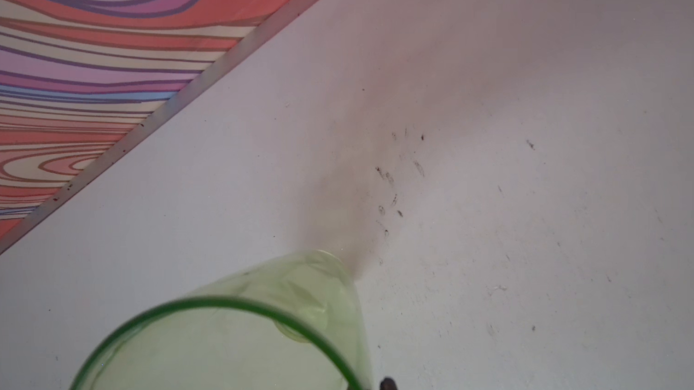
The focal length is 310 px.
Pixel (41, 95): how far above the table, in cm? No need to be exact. ~7 cm
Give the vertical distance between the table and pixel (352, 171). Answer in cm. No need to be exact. ~0 cm
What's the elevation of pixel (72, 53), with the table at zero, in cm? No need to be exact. ~7 cm
